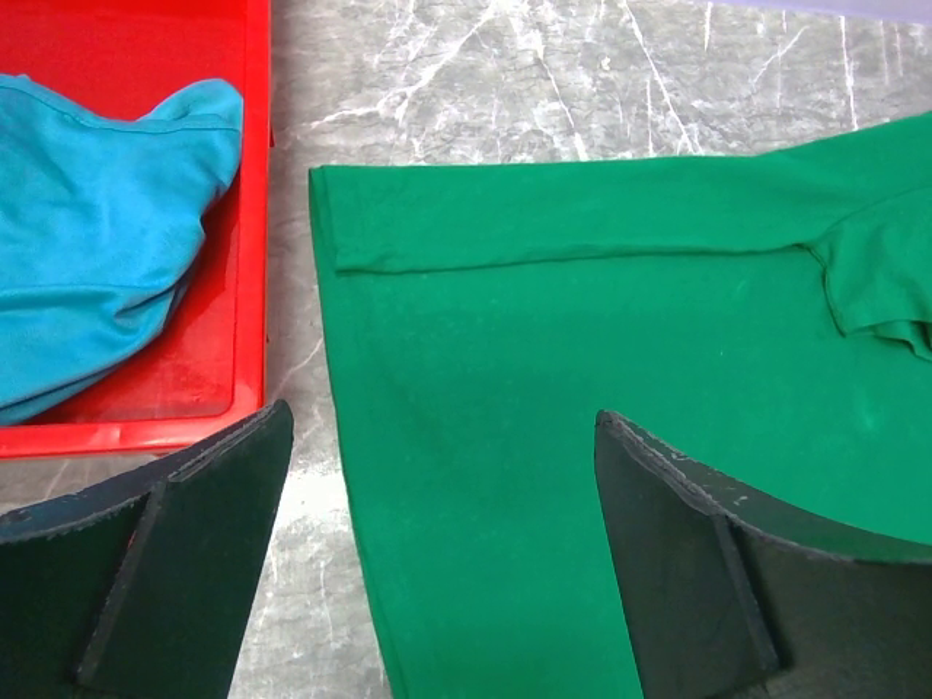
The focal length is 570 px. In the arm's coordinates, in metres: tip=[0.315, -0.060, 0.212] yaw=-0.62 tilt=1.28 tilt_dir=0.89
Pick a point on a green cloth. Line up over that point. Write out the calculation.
Green cloth: pixel (736, 305)
Spot straight below the gripper: (391, 513)
Offset right in the picture ≈ 0.241 m
Offset up in the picture ≈ 0.154 m
Picture right, in the arm's axes = (cos(yaw), sin(yaw)) = (cos(-0.62), sin(-0.62)) = (0.814, -0.581)
Picture up, in the arm's axes = (-sin(yaw), cos(yaw)) = (0.581, 0.814)
Move = offset right × picture right + offset up × picture up = 0.241 × (0.814, -0.581) + 0.154 × (0.581, 0.814) = (0.286, -0.015) m
Goal = tip + move = (0.315, -0.060) + (0.286, -0.015) = (0.601, -0.075) m
Length of the move = √(0.286² + (-0.015)²) = 0.286 m
Lined up already (within 0.02 m)? 0.286 ≥ 0.02, so no
